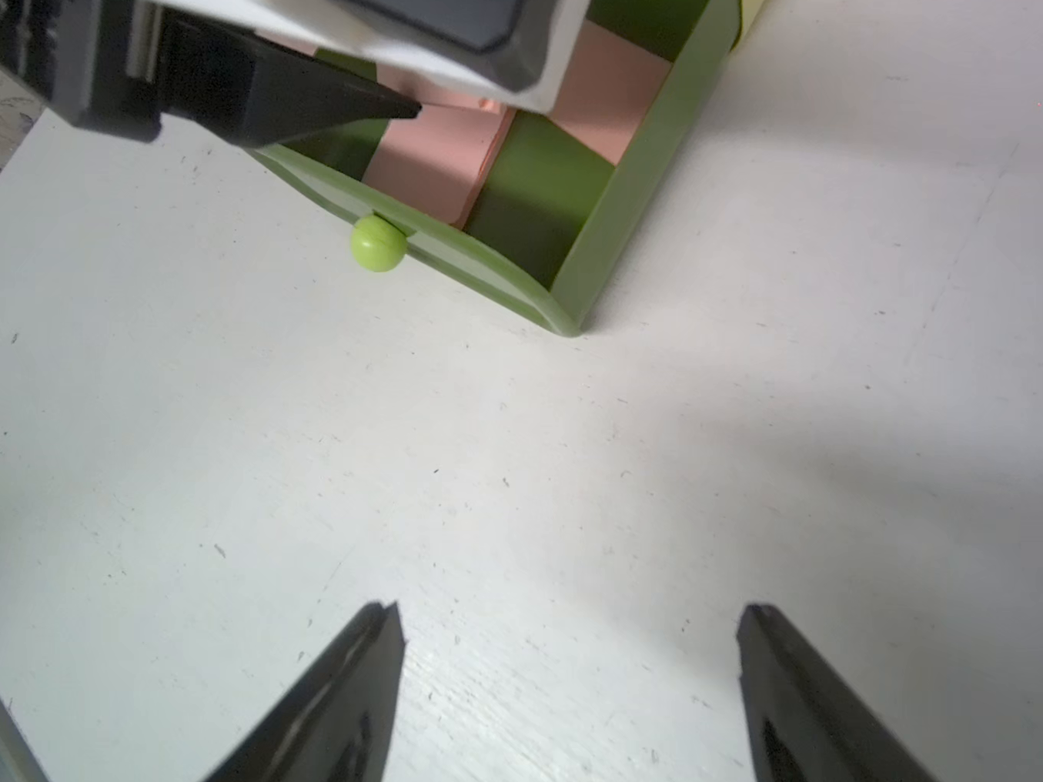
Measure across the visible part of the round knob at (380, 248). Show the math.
Physical size ≈ 2.3 cm
Edge pixels: (353, 228), (399, 262)
Size in the image = √((399 − 353)² + (262 − 228)²) = 57 px
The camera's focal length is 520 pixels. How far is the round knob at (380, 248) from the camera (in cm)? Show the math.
Distance from the camera = focal length × physical size / size in the image = 520 × 2.3 / 57 = 21.0 cm
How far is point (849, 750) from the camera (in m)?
0.063
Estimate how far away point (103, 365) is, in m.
0.332
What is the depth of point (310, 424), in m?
0.256
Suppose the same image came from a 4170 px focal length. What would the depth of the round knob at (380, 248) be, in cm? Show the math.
Distance from the camera = focal length × physical size / size in the image = 4170 × 2.3 / 57 = 168.3 cm
